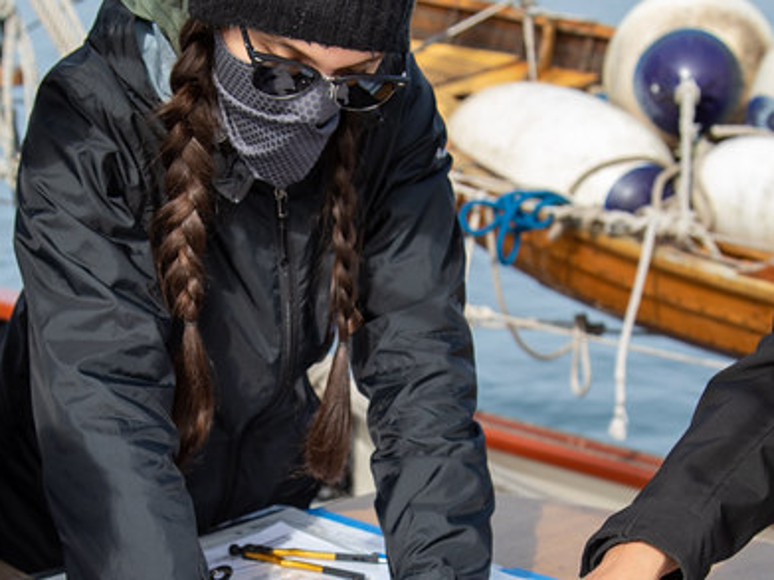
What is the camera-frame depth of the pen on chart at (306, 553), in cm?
185.8
